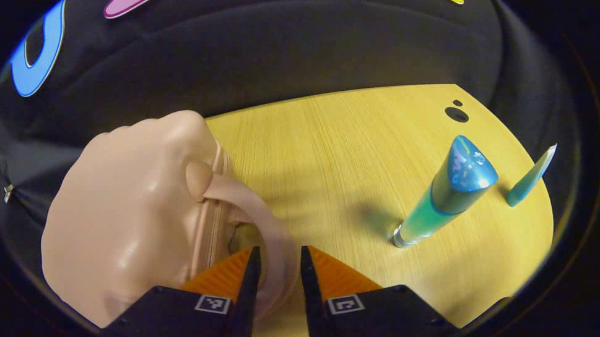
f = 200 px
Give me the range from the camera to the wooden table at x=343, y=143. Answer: 28.5 centimetres
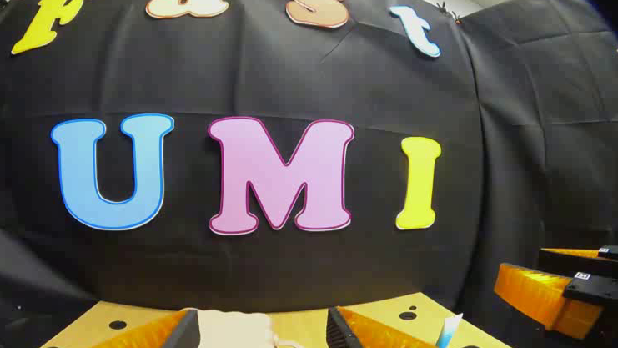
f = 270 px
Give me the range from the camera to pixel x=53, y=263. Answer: 47.6 centimetres
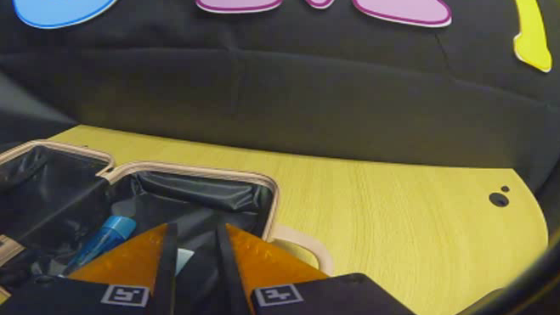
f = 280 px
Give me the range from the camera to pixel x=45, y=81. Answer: 39.1 centimetres
